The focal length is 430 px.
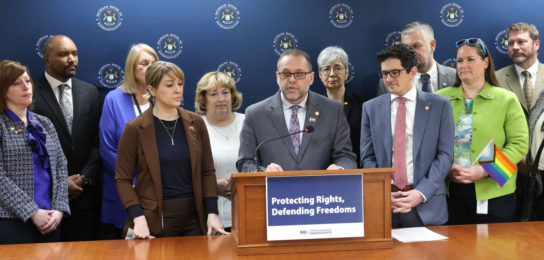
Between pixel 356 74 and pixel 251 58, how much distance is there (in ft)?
3.27

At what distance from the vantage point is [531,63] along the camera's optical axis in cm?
383

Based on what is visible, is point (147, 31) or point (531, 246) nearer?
point (531, 246)

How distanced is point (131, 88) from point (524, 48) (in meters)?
3.37

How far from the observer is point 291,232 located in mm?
1940

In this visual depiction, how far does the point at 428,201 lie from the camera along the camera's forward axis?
270 cm

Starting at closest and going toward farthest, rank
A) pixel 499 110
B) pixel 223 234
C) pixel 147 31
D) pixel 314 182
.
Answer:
pixel 314 182 → pixel 223 234 → pixel 499 110 → pixel 147 31

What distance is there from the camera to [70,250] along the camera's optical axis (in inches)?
80.7

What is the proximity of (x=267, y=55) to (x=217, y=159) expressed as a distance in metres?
1.20

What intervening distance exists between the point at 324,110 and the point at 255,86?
1.24m

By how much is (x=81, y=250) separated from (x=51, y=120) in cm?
164

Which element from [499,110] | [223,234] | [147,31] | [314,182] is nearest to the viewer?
[314,182]

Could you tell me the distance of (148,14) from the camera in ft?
12.5

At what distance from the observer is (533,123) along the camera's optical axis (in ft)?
11.6

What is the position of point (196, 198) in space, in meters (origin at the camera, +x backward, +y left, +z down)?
(-2.55, 0.44, 0.41)

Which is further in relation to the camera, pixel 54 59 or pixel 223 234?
pixel 54 59

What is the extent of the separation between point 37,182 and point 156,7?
183 centimetres

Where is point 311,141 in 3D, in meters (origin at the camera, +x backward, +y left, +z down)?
(-2.79, -0.26, 0.08)

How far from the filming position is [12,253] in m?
2.03

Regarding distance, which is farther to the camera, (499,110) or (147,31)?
(147,31)

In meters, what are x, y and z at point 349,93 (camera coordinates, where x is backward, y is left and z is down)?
(-3.78, -0.68, -0.32)

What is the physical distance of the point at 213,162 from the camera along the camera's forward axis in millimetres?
2752

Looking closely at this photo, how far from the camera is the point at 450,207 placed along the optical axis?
331 centimetres
